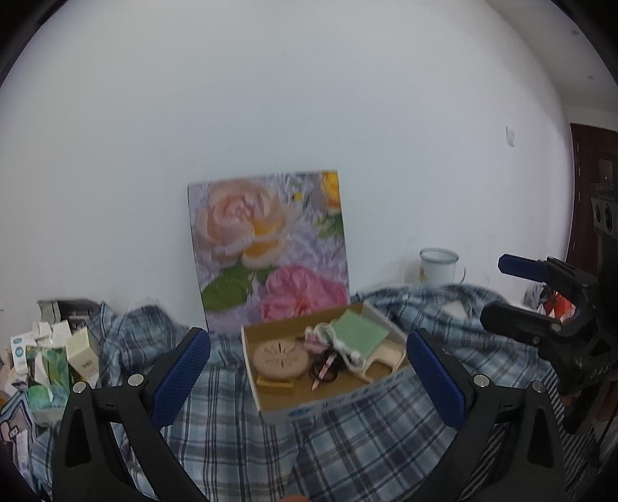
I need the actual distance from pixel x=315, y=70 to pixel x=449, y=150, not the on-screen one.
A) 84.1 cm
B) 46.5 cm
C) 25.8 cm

B

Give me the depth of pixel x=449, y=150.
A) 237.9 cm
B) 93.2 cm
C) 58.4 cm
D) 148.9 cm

C

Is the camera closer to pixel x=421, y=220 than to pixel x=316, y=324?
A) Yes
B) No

B

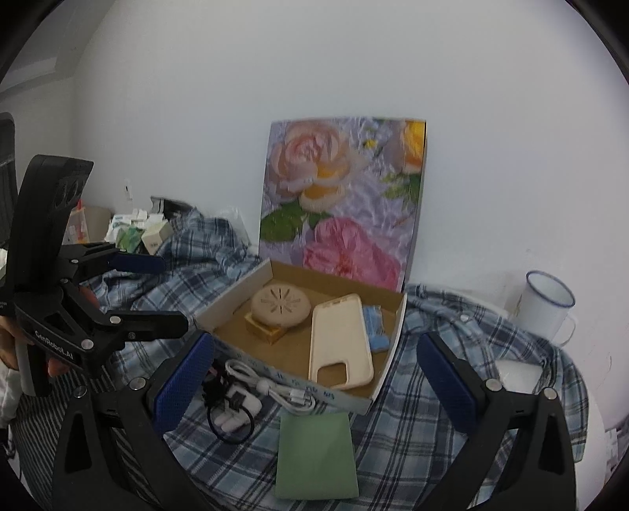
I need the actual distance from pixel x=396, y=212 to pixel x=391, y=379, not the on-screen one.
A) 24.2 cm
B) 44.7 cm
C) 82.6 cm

A

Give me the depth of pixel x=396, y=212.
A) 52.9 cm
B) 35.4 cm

B

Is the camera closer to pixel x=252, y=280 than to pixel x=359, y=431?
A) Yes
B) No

B

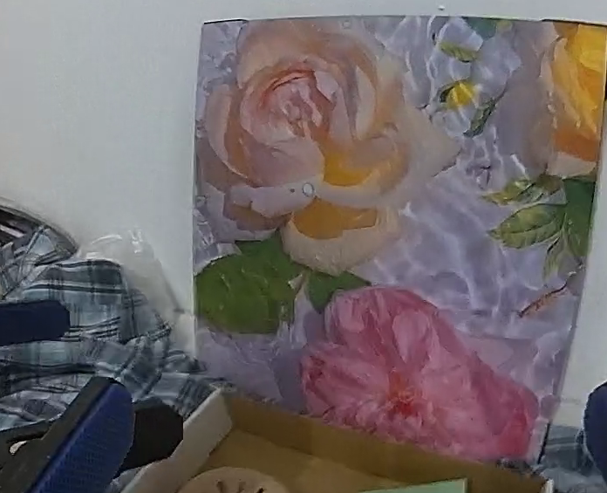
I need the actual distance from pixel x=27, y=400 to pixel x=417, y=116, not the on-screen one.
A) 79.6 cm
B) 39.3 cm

B

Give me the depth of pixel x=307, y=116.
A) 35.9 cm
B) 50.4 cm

A

